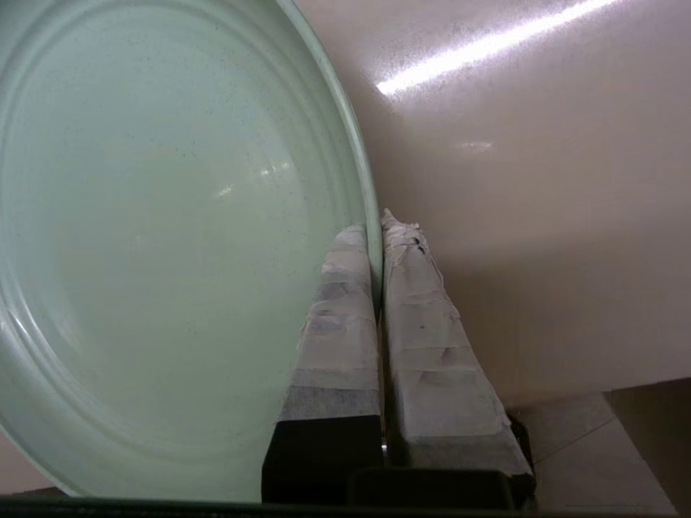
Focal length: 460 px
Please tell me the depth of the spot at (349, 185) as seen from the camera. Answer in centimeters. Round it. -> 14 centimeters
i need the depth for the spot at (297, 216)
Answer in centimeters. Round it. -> 15 centimeters
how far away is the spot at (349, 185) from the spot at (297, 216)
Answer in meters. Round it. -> 0.02 meters
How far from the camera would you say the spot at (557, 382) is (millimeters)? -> 191 millimeters
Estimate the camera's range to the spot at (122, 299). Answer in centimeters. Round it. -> 18 centimeters
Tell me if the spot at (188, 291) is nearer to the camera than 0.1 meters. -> nope
